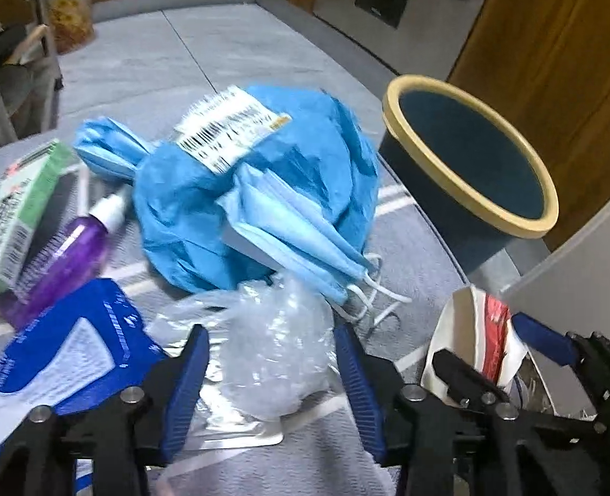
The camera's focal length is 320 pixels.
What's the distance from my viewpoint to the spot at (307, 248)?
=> Looks like 17.0 cm.
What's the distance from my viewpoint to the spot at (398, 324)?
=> Looks like 21.3 cm.
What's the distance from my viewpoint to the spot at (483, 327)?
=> Looks like 16.3 cm.
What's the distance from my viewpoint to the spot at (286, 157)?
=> Looks like 20.3 cm.
